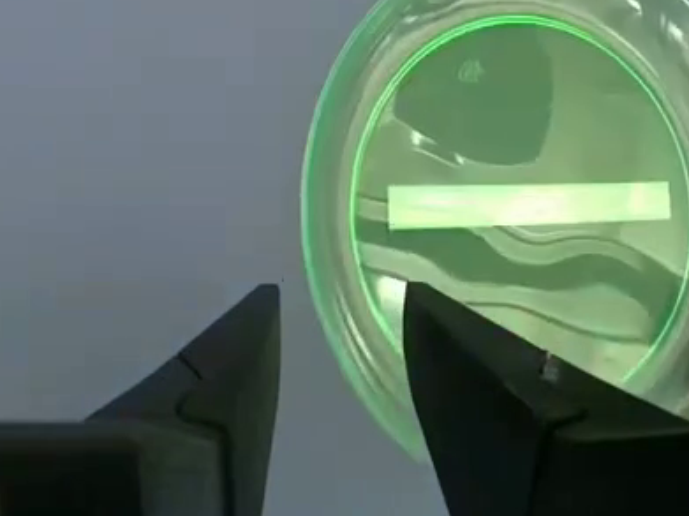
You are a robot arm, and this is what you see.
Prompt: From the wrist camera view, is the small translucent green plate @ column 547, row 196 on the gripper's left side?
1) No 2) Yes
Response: 1

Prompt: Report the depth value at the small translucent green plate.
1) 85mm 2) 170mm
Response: 2

